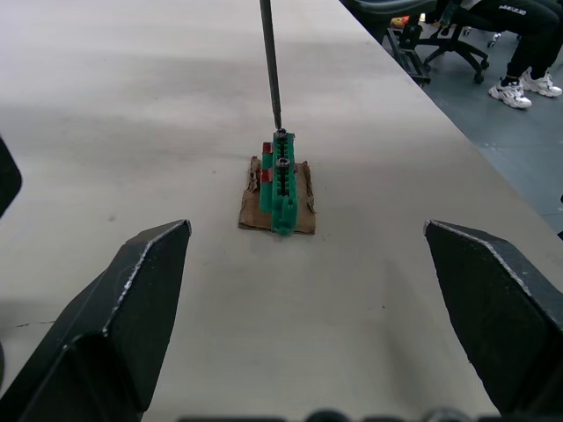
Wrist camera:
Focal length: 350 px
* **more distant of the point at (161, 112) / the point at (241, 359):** point at (161, 112)
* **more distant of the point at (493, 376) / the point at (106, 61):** point at (106, 61)
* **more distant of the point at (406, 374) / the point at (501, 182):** point at (501, 182)
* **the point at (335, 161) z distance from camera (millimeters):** 158
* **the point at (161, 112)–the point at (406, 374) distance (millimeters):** 157
